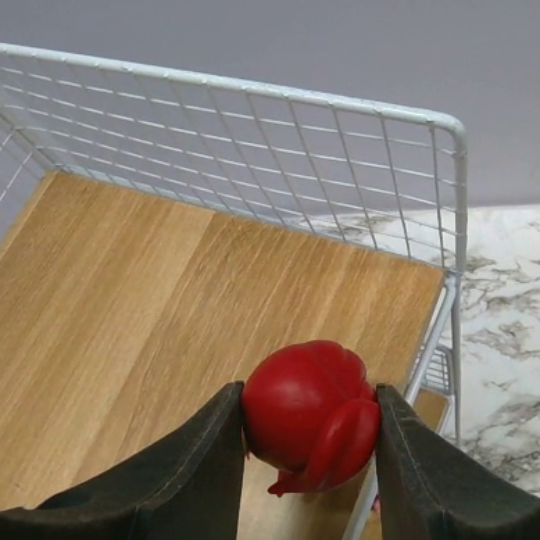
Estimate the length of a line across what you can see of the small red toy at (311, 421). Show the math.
Physical size ≈ 3.5 cm
Endpoints: (291, 346), (330, 488)
Size in pixels = √((330 − 291)² + (488 − 346)²) = 147 px
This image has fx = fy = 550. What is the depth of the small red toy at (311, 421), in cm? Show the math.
Distance = focal length × physical size ÷ size in pixels = 550 × 3.5 ÷ 147 = 13.1 cm
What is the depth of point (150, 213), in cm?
22.4
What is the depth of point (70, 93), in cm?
18.5
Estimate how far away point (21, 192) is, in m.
0.241
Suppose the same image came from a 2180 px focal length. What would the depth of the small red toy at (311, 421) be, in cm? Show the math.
Distance = focal length × physical size ÷ size in pixels = 2180 × 3.5 ÷ 147 = 51.9 cm
